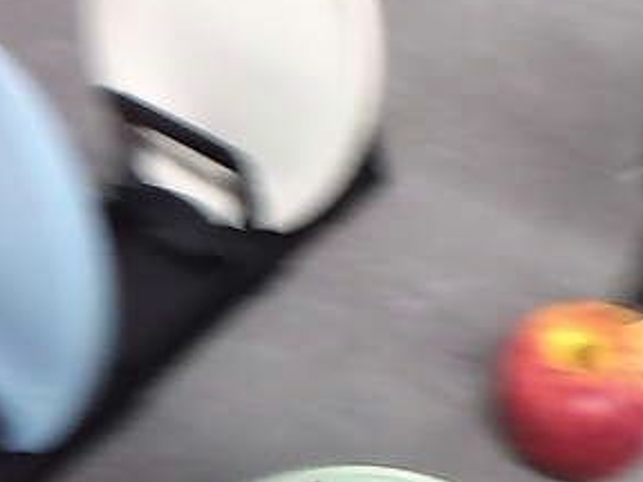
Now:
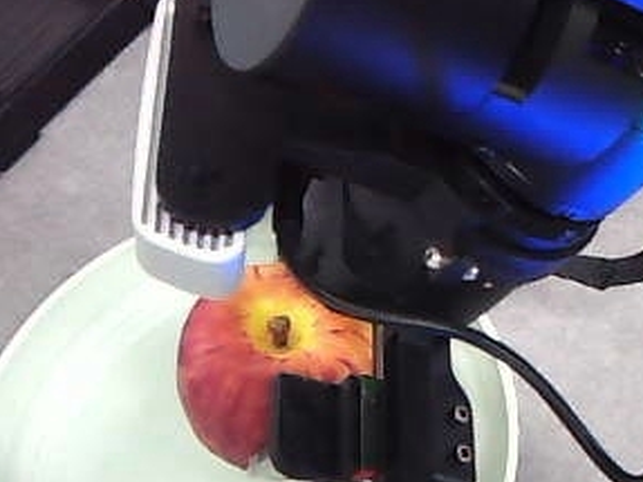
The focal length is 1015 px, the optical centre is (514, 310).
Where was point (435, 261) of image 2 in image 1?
moved
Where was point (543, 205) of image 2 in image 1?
moved
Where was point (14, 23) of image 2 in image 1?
[138, 300]
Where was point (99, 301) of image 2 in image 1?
out of view
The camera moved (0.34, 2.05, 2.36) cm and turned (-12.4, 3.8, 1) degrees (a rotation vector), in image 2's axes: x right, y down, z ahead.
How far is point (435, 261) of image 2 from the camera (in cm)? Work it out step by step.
Same point in image 1: it moved, so can't triangulate
Depth ≈ 23.1 cm
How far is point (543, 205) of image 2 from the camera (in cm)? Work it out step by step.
Same point in image 1: it moved, so can't triangulate
Depth ≈ 21.9 cm
